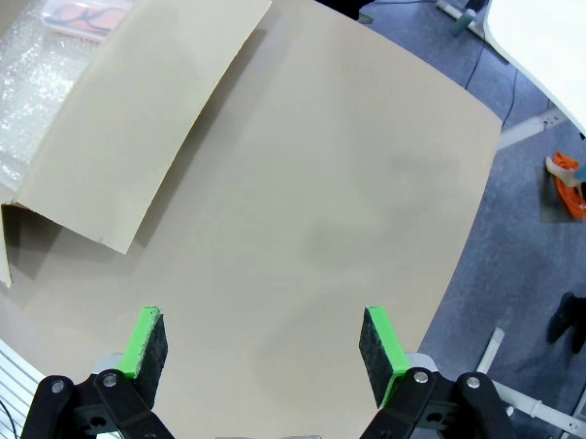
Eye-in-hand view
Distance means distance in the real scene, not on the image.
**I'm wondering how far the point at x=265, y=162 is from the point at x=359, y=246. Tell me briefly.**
About 141 millimetres.

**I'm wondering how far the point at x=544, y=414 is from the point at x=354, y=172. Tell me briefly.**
About 1301 millimetres.

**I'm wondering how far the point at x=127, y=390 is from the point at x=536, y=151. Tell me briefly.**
About 1913 millimetres.

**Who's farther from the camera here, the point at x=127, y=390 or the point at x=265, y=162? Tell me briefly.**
The point at x=265, y=162 is further away.

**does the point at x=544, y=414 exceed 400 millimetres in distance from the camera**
Yes.

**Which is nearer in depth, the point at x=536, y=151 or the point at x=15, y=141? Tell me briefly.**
The point at x=15, y=141 sits closer.

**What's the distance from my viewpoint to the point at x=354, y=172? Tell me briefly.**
Its depth is about 399 millimetres.

